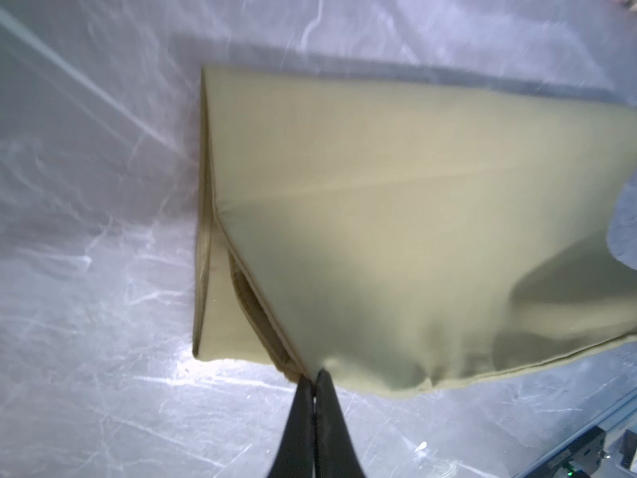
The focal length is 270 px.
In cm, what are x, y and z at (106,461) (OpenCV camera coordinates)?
(-12.2, 11.9, 15.4)

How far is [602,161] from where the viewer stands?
0.874 feet

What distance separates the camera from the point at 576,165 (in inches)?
9.91

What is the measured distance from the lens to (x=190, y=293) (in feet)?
0.50

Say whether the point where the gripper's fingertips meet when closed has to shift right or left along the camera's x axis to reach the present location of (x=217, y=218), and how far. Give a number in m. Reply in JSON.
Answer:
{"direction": "left", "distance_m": 0.054}

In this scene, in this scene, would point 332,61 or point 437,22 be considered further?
point 437,22

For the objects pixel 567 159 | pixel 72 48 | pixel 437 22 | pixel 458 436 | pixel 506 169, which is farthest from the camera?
pixel 458 436

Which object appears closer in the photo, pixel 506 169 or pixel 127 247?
pixel 127 247

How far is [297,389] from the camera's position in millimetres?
84

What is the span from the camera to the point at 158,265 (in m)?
0.14

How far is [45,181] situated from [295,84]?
12.8cm

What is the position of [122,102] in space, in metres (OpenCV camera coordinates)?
(-0.093, -0.060, 0.125)

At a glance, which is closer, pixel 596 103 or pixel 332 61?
pixel 332 61

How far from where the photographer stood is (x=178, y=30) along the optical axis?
127 mm

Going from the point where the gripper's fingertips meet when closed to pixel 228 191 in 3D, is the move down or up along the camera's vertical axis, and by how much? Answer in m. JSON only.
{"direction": "up", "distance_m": 0.074}

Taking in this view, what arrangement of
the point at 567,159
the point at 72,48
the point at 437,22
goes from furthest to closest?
the point at 567,159
the point at 437,22
the point at 72,48

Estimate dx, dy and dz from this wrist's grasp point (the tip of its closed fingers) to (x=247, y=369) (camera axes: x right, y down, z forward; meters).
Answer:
(-0.045, 0.029, 0.080)

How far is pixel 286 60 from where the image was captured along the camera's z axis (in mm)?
146

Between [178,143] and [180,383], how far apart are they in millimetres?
129

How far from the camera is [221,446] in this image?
17.9 cm

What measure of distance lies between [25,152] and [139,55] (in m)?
0.07

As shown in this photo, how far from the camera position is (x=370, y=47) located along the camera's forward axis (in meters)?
0.16

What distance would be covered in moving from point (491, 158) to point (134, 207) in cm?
24.5

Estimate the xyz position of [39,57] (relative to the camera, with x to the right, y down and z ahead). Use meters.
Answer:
(-0.119, -0.072, 0.111)

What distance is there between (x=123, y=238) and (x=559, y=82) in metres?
0.35

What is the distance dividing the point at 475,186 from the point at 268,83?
0.540 ft

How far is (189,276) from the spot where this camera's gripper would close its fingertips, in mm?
95
